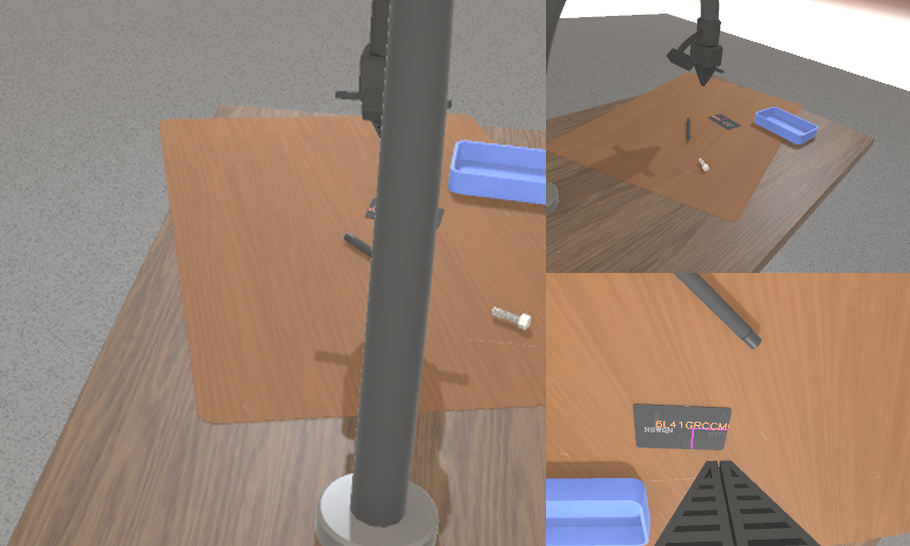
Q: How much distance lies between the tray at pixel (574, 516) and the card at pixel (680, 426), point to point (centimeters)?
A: Estimated: 20.5 centimeters.
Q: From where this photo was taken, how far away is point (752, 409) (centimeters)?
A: Approximately 24.7 centimeters.
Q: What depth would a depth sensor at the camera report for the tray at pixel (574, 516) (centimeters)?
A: 31.9 centimeters.
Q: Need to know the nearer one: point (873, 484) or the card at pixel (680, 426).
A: I'd say the card at pixel (680, 426).
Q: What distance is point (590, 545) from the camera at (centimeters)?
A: It's 32.0 centimeters away.
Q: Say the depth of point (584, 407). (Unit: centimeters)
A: I'd say 22.2 centimeters.
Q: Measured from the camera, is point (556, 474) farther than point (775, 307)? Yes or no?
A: yes
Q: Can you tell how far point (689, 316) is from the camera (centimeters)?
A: Looks like 18.7 centimeters.
